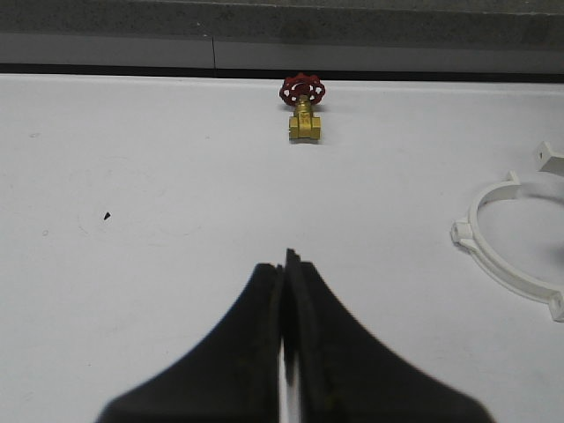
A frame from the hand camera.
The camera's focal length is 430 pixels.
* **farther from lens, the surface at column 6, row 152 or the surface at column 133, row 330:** the surface at column 6, row 152
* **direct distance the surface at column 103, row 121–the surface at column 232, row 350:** 46.7 cm
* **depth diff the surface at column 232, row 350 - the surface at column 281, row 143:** -40.1 cm
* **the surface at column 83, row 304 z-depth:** 33.9 cm
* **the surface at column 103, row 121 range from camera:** 48.8 cm
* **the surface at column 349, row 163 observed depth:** 45.9 cm
